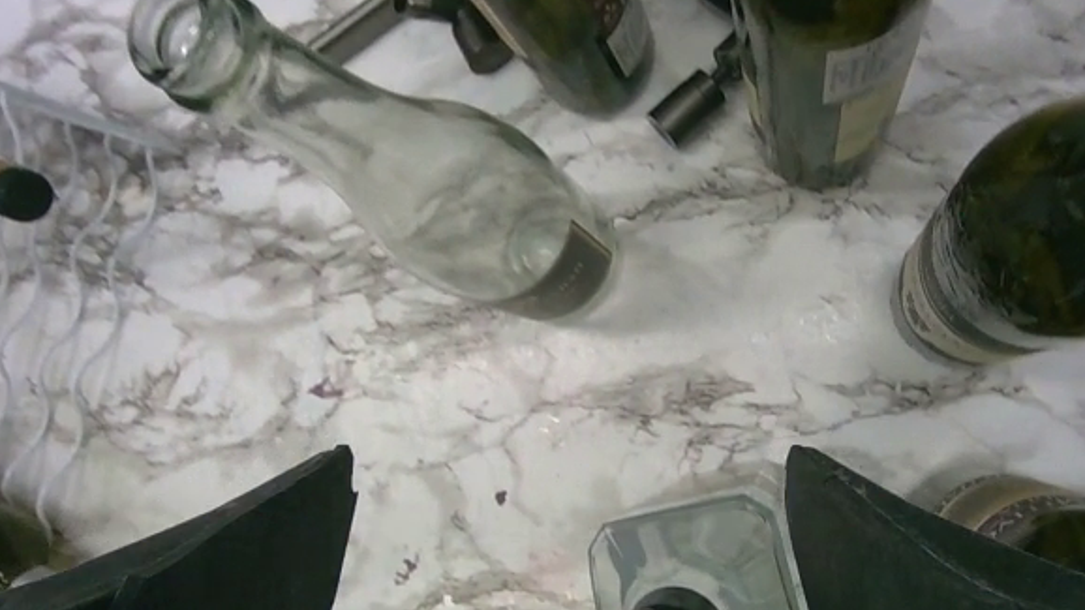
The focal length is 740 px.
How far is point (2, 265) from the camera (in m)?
0.589
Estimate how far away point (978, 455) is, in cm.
39.5
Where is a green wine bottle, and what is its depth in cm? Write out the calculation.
Position in the image: (1054, 244)
Edges: (1022, 119), (1082, 336)
Apparent size = √((1082 − 1022)² + (336 − 119)²) = 225 px
Physical size ≈ 6.9 cm
Distance from the camera = focal length × physical size ÷ apparent size = 740 × 6.9 ÷ 225 = 22.7 cm
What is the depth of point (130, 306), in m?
0.554
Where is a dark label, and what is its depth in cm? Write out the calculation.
Position in the image: (579, 273)
Edges: (528, 315), (599, 241)
Apparent size = √((599 − 528)² + (315 − 241)²) = 103 px
Physical size ≈ 5.5 cm
Distance from the camera = focal length × physical size ÷ apparent size = 740 × 5.5 ÷ 103 = 39.5 cm
